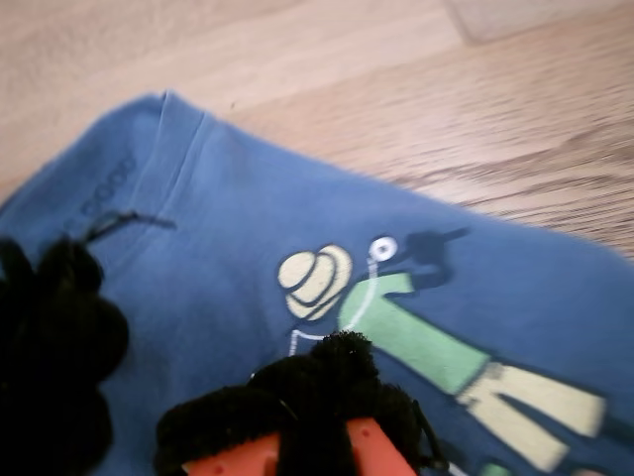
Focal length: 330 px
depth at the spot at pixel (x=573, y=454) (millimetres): 106
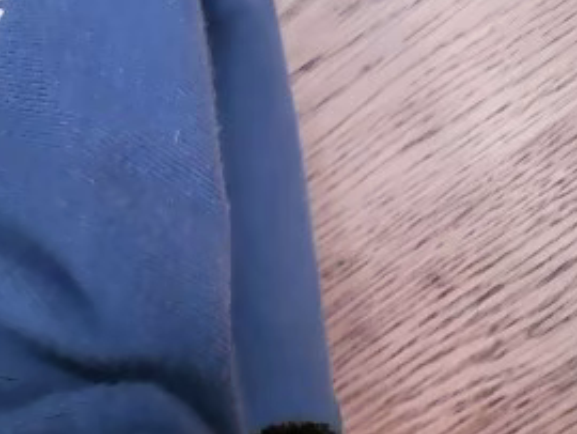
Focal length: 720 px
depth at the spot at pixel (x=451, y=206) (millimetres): 198
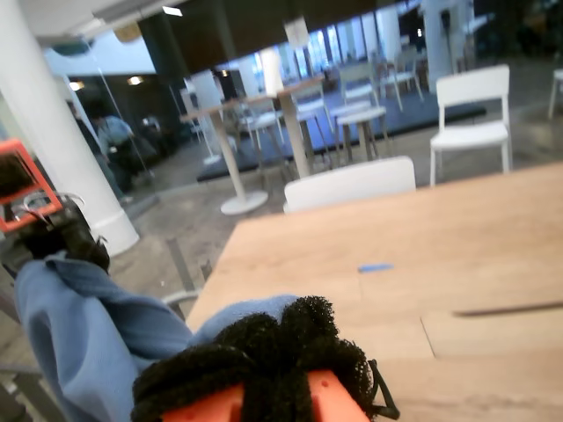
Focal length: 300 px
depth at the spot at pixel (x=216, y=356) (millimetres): 79
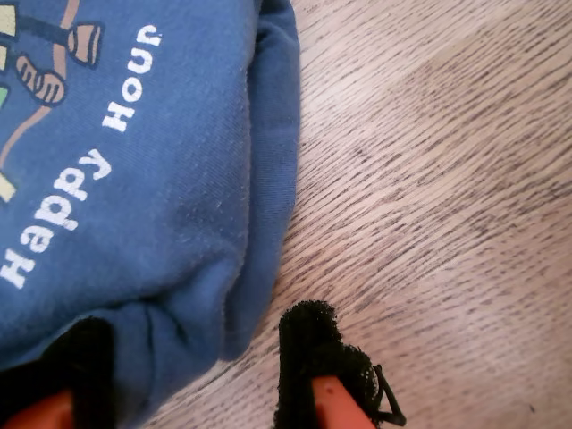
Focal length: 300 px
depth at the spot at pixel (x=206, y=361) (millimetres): 97
